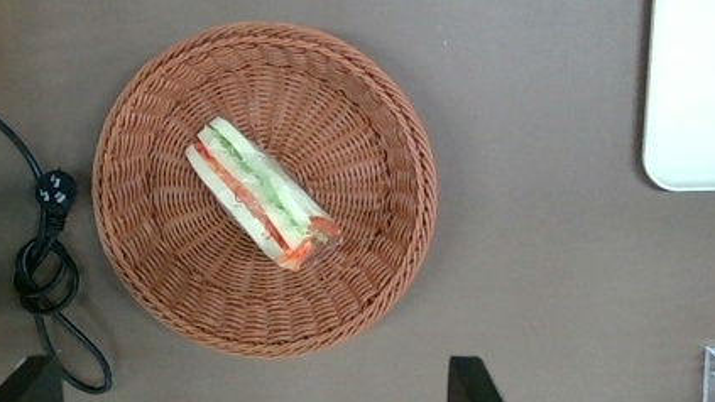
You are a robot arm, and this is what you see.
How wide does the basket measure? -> 29.0 cm
